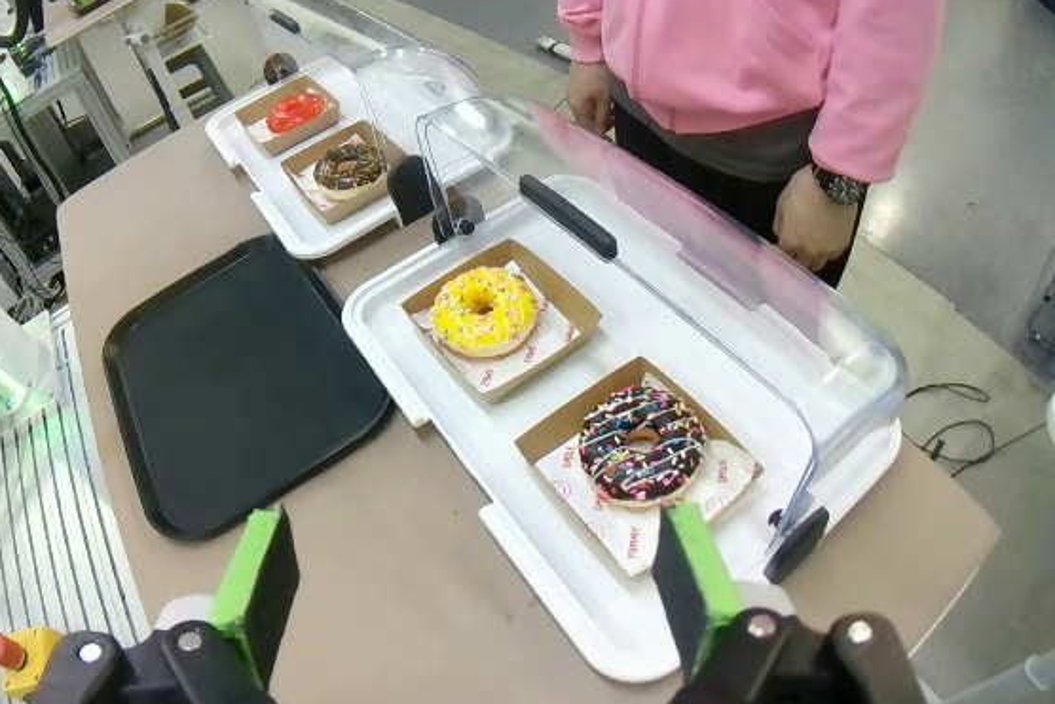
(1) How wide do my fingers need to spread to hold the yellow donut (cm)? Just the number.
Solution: 9.2
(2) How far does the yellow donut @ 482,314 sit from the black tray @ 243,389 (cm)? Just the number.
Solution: 25.0
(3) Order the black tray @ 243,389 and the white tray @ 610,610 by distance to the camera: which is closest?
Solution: white tray
